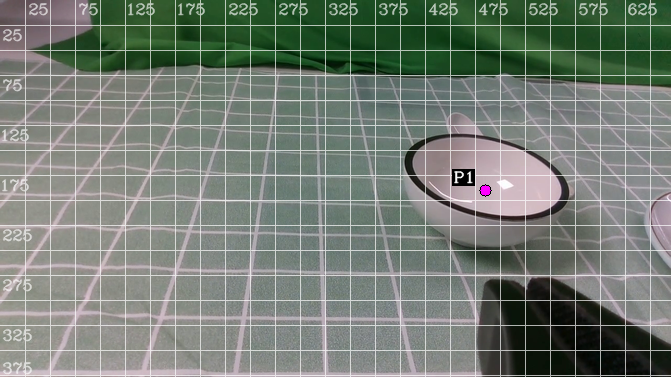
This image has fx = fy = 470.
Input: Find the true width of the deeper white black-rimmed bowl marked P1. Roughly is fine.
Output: 11 cm wide.
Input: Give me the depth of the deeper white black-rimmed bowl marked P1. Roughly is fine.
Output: Around 37 cm.
